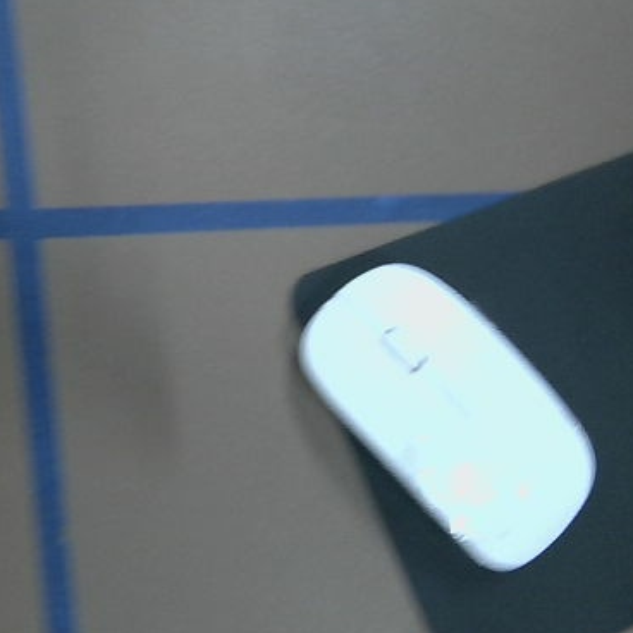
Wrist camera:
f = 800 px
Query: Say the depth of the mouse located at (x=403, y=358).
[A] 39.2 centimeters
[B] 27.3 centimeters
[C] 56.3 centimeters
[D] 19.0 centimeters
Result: [B]
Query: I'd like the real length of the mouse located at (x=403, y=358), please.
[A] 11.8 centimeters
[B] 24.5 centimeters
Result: [A]
